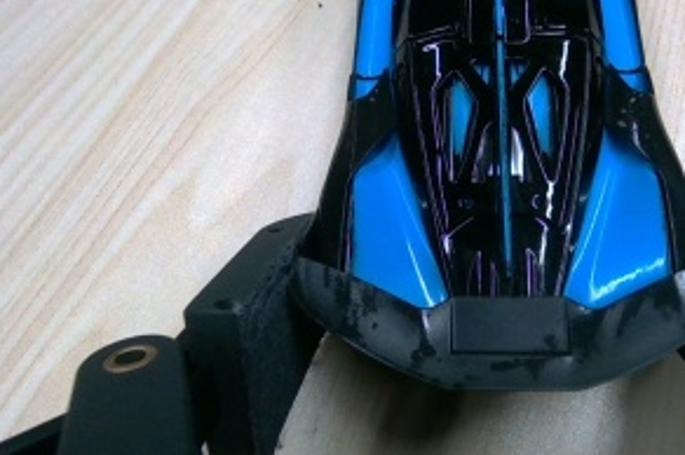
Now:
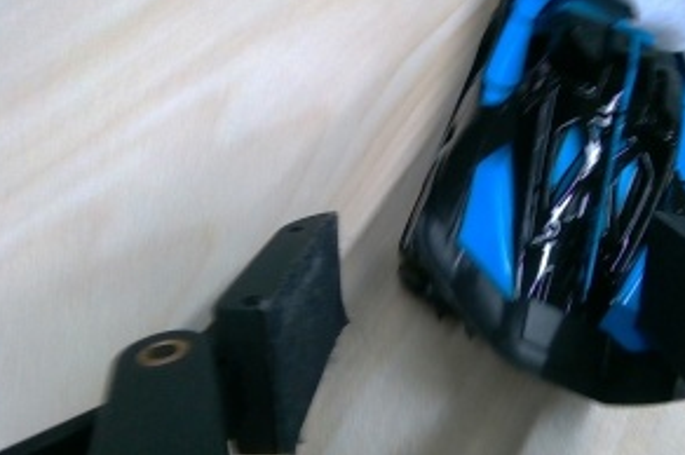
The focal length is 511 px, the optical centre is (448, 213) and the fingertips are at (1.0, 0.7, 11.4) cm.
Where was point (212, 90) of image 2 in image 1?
[176, 185]
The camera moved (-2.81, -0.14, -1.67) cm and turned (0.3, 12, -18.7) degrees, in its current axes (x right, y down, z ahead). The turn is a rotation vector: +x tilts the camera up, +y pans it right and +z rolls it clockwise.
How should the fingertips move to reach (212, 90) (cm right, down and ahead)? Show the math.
Match in image 1: (176, 185)
Lens distortion: small
Without the rotation = (176, 185) rotated by (-0.3, -12, 18.7) degrees = (49, 66)
Disparity in x = 49 − 212 = -163 px
Pixels from centre = 49 − 448 = -399 px
Depth = (focal length × move right − pixels from centre × move ahead) ÷ disparity = (511 × (-2.81) − (-399) × (-1.67)) ÷ (-163) = (-1435.91 − 666.33) ÷ (-163) = -2102.24 ÷ (-163) = 12.9 cm
Right of the camera = (x − centre x) × depth ÷ focal length = (212 − 448) × 12.9 ÷ 511 = -6.0 cm
Down from the camera = (y − centre y) × depth ÷ focal length = (90 − 213) × 12.9 ÷ 511 = -3.1 cm
Offset = (right, down, depth) − fingertips = (-6.0, -3.1, 12.9) − (1.0, 0.7, 11.4) = (-7.0, -3.8, 1.5) cm
Between the fingers? no
